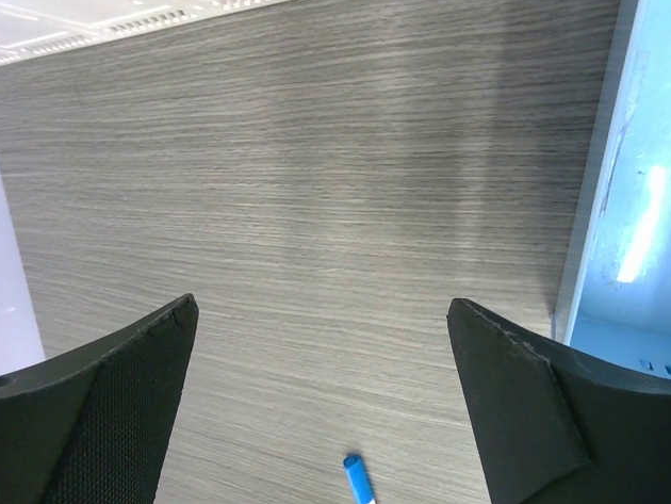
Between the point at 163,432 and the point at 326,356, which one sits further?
the point at 326,356

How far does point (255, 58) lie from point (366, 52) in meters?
0.065

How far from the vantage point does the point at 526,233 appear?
196mm

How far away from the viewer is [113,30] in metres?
0.246

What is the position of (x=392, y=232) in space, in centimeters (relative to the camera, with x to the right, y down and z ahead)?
(3.0, -1.0, 22.3)

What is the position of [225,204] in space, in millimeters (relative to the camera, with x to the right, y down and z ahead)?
(-69, -30, 263)

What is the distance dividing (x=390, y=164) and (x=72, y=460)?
0.179 m

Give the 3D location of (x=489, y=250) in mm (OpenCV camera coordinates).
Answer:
(76, 0, 205)

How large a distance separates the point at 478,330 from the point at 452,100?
0.119 m

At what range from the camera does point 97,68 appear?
0.910ft

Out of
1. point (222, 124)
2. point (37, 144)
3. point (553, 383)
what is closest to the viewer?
point (553, 383)

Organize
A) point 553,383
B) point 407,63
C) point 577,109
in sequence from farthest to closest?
point 407,63, point 577,109, point 553,383

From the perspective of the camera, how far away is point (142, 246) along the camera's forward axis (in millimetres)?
304

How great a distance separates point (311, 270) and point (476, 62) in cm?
13.9

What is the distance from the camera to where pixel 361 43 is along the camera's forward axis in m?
0.205

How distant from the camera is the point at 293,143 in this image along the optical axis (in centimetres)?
23.3

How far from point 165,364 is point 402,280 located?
139mm

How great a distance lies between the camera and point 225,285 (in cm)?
28.1

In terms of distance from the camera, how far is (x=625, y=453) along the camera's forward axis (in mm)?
64

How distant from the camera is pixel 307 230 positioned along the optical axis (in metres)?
0.244

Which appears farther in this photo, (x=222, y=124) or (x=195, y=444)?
(x=195, y=444)

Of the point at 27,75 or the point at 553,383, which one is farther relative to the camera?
the point at 27,75

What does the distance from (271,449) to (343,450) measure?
2.39 inches
